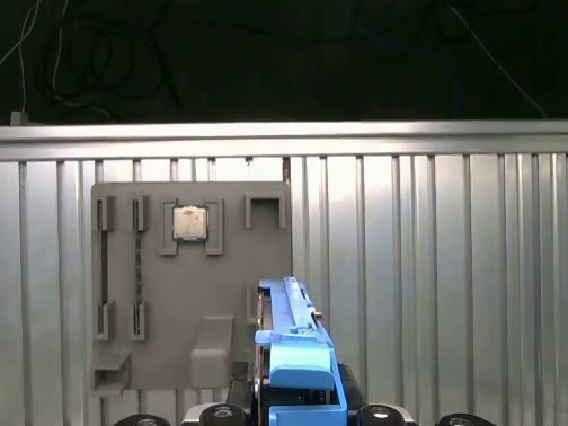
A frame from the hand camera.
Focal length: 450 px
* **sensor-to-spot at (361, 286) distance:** 49 centimeters
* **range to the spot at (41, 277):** 46 centimeters
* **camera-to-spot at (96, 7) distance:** 126 centimeters
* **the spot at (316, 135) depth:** 48 centimeters
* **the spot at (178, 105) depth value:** 128 centimeters
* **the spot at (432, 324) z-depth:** 50 centimeters
